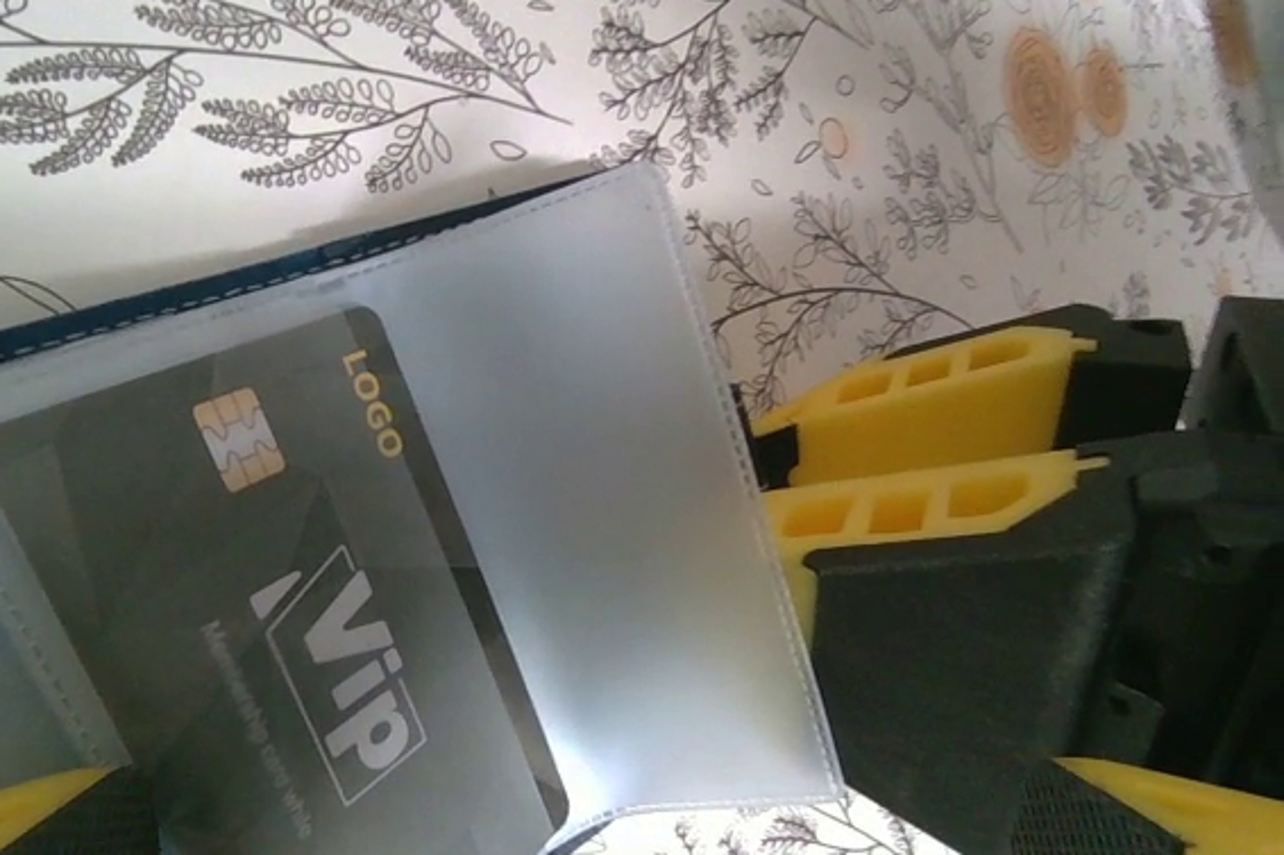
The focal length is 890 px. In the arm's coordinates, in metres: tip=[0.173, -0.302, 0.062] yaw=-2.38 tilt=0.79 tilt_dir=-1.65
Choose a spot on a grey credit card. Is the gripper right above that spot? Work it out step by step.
Grey credit card: pixel (237, 527)
Where the gripper would land: (433, 742)
Offset right in the image ≈ -0.028 m
Offset up in the image ≈ 0.030 m
Image right, in the arm's axes = (cos(yaw), sin(yaw)) = (cos(-2.38), sin(-2.38)) = (-0.724, -0.690)
Image up, in the arm's axes = (-sin(yaw), cos(yaw)) = (0.690, -0.724)
Move = offset right × image right + offset up × image up = -0.028 × (-0.724, -0.690) + 0.030 × (0.690, -0.724) = (0.041, -0.002) m
Target = tip + move = (0.173, -0.302) + (0.041, -0.002) = (0.214, -0.304) m
Distance to move = √(0.041² + (-0.002)²) = 0.041 m
Lined up (within 0.02 m)? 0.041 ≥ 0.02, so no
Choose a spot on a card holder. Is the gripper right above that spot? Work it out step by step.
Card holder: pixel (384, 547)
Where the gripper would land: (433, 742)
Offset right in the image ≈ -0.007 m
Offset up in the image ≈ 0.027 m
Image right, in the arm's axes = (cos(yaw), sin(yaw)) = (cos(-2.38), sin(-2.38)) = (-0.724, -0.690)
Image up, in the arm's axes = (-sin(yaw), cos(yaw)) = (0.690, -0.724)
Move = offset right × image right + offset up × image up = -0.007 × (-0.724, -0.690) + 0.027 × (0.690, -0.724) = (0.024, -0.015) m
Target = tip + move = (0.173, -0.302) + (0.024, -0.015) = (0.197, -0.317) m
Distance to move = √(0.024² + (-0.015)²) = 0.028 m
Lined up (within 0.02 m)? 0.028 ≥ 0.02, so no
